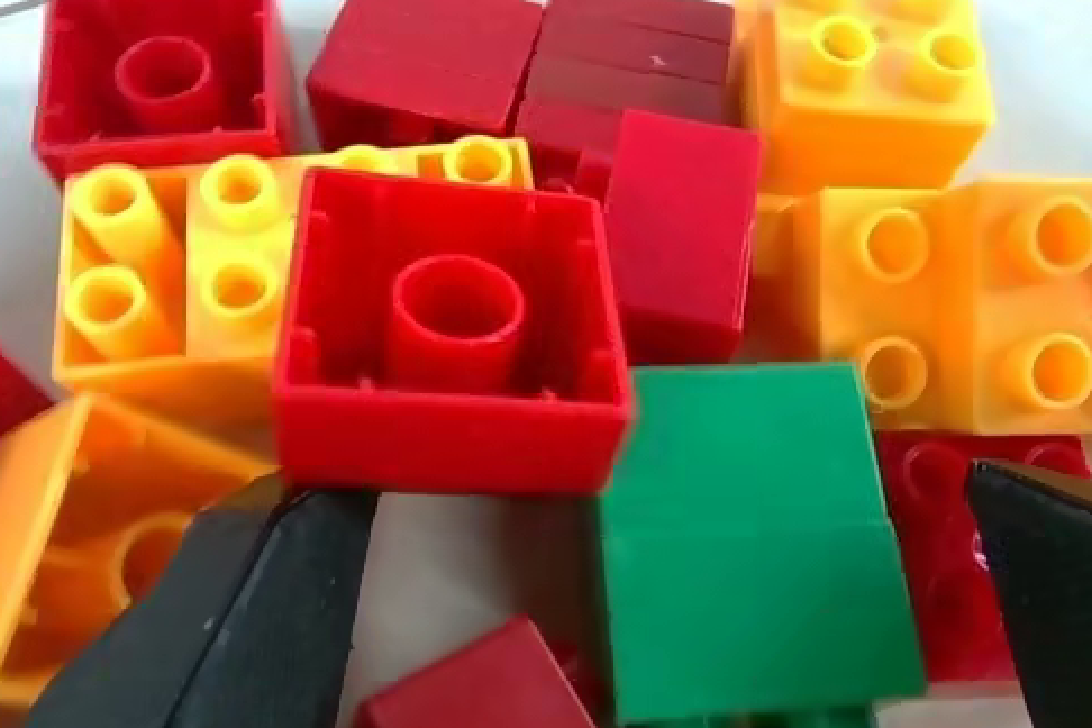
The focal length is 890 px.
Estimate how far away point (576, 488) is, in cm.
9.2
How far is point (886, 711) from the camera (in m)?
0.110
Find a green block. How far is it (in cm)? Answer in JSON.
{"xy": [756, 596], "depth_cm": 9.7}
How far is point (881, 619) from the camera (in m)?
0.097
